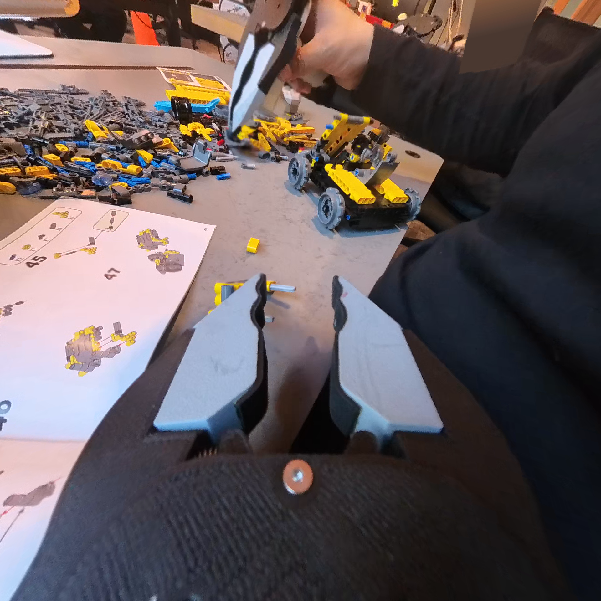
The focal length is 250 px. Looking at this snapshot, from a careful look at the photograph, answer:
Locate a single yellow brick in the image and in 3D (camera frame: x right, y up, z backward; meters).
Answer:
(253, 244), at (-0.041, 0.048, -0.220)

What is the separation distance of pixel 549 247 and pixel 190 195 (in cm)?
26.9

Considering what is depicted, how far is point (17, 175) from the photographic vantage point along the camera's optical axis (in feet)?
0.704

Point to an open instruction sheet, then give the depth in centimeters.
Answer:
(97, 292), 15.7 centimeters

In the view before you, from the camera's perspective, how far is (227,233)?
0.232 m

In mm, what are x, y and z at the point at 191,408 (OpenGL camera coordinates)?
(-29, -28, -66)

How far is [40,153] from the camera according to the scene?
0.239 meters

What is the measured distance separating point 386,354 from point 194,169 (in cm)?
28.7

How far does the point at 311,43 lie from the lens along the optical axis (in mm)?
289

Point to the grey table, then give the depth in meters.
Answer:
(276, 221), 0.262 meters

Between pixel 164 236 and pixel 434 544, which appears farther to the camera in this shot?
pixel 164 236

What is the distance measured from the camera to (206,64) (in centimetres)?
63.0

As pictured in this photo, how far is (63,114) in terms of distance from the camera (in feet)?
0.931

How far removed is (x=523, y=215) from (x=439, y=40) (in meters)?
4.966

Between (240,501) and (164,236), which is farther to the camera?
(164,236)

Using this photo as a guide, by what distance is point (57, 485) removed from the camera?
0.088m

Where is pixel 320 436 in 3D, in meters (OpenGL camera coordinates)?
(0.011, -0.076, -0.141)

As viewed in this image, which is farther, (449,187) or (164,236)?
(449,187)

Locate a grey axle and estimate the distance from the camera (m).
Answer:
(283, 288), 0.184 m

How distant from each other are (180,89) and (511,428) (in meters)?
0.570

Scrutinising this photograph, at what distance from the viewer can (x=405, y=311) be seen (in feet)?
0.594
